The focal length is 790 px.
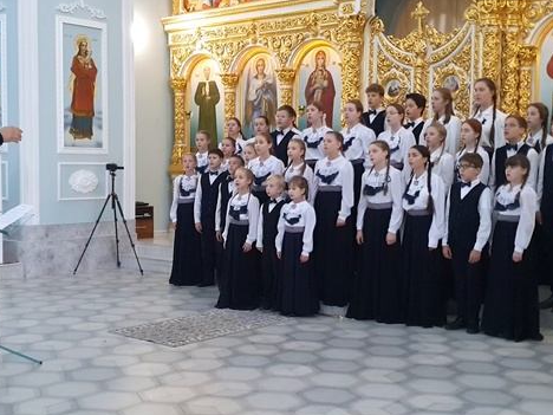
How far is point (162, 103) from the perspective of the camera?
13.6 meters

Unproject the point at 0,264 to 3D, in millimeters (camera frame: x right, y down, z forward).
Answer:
(-3641, 749, 10289)

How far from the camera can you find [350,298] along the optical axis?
312 inches

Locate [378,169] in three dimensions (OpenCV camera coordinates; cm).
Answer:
(97, -36, 756)

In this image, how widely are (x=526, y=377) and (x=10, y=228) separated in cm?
380

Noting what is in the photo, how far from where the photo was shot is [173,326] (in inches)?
283

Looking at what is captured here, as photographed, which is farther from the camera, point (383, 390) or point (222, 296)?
point (222, 296)

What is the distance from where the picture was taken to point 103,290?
9.30 meters

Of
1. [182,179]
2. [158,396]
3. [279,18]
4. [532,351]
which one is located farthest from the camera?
[279,18]

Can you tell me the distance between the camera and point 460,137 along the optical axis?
7840 mm

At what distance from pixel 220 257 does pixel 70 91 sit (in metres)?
3.68

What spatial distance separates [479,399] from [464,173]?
2.44 metres

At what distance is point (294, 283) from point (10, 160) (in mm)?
5024

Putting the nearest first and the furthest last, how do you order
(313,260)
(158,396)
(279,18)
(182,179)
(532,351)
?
1. (158,396)
2. (532,351)
3. (313,260)
4. (182,179)
5. (279,18)

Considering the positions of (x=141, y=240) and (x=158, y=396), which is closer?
(x=158, y=396)

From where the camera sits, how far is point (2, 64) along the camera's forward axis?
1064 cm

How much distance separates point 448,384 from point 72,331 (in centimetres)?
335

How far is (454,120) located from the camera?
790 centimetres

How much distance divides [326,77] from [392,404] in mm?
7431

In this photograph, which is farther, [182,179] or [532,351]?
[182,179]

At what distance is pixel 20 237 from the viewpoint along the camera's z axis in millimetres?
10507

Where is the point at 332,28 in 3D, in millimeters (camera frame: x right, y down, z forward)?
(812, -2586, 11468)

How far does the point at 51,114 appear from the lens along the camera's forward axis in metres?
10.7
